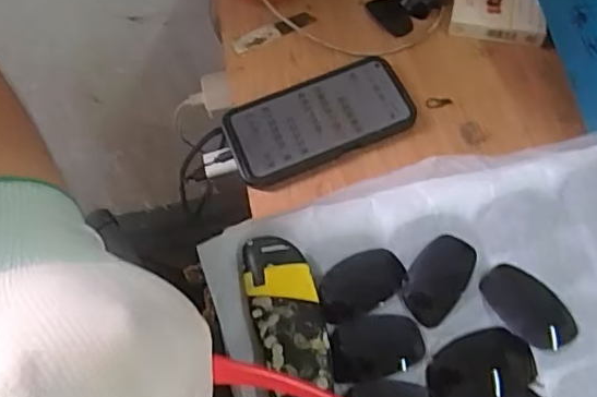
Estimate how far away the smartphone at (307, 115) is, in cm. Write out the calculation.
Edges: (232, 155), (406, 89)
Real size across the view ≈ 16.8 cm
Size in pixels = √((406 - 232)² + (155 - 89)²) = 186 px
Focal length ≈ 620 px
Depth = focal length · real size / size in pixels = 620 · 16.8 / 186 = 56.0 cm
